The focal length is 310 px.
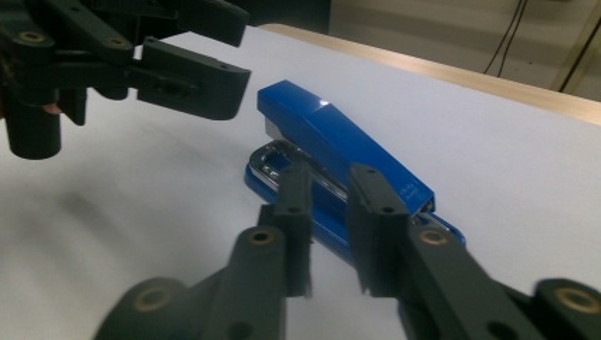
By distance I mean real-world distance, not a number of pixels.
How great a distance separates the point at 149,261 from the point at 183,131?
127 mm

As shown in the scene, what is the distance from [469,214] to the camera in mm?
179

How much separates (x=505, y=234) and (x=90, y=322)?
0.212m

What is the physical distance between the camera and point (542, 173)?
0.204 meters

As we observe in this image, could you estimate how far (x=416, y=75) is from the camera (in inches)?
12.90

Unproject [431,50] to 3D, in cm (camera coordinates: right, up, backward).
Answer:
(56.6, 51.4, -131.9)

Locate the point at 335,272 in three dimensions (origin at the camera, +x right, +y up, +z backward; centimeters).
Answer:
(1.7, -5.1, -15.3)

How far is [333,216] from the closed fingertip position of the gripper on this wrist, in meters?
0.058

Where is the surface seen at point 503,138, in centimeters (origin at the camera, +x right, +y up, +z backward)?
(15.8, 2.4, -23.7)

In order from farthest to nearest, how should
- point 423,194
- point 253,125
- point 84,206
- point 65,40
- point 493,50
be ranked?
1. point 493,50
2. point 253,125
3. point 84,206
4. point 423,194
5. point 65,40

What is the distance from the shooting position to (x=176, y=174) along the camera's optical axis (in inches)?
8.42

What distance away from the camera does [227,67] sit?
0.118 m

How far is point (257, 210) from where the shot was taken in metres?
0.187

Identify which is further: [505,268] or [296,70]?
[296,70]

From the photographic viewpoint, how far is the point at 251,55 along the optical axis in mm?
387

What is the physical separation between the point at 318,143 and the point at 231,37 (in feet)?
0.325

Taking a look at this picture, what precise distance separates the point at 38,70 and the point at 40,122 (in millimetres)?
97

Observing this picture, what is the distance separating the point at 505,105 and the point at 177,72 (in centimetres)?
28.0

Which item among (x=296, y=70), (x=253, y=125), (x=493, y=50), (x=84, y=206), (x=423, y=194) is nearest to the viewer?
(x=423, y=194)

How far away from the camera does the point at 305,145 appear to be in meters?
0.166

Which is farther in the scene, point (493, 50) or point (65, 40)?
point (493, 50)

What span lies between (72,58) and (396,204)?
10.9 centimetres

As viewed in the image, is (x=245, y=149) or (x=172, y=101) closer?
(x=172, y=101)

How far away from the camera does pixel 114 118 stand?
0.277 m

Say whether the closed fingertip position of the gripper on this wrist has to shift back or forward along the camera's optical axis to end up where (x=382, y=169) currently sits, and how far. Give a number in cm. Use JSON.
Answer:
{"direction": "forward", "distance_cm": 3.6}

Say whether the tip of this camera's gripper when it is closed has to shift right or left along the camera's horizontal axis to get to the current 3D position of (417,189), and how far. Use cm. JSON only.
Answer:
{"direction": "right", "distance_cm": 4.6}

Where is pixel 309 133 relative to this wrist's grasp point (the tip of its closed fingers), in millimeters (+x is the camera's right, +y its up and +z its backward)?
(-4, 25, -48)
